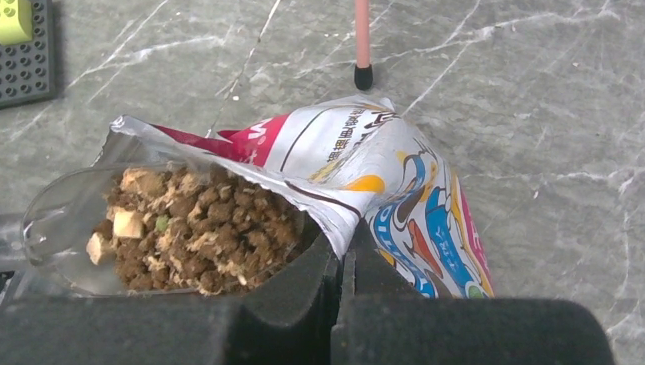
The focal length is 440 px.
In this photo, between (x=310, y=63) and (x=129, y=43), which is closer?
(x=310, y=63)

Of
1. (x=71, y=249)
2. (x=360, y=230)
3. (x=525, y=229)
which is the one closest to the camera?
(x=360, y=230)

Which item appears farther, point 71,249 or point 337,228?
point 71,249

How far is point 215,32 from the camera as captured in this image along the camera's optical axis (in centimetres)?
49.7

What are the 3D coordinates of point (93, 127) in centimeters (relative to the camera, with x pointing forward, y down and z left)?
(49.0, -6.0, 24.5)

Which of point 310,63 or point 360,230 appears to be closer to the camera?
point 360,230

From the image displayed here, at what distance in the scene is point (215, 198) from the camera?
202 mm

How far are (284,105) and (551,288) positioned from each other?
0.33 meters

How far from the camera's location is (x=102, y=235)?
0.21 meters

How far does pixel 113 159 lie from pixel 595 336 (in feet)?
0.72

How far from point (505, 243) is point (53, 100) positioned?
0.51 metres

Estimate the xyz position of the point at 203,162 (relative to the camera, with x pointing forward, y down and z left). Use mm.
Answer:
(209, -9, 55)

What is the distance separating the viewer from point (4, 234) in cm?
20.5

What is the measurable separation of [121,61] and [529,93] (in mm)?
450

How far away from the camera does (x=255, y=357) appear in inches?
1.64

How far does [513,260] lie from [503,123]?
141 millimetres

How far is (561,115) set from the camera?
431 mm

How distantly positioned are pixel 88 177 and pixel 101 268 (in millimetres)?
43

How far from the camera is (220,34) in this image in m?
0.49

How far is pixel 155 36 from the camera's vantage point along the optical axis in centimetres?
50.4

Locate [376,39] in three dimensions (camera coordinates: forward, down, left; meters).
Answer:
(0.472, -0.158, -0.060)

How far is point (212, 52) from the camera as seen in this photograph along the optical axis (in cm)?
49.2

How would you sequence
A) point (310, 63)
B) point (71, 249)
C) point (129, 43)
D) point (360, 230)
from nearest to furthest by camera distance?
1. point (360, 230)
2. point (71, 249)
3. point (310, 63)
4. point (129, 43)
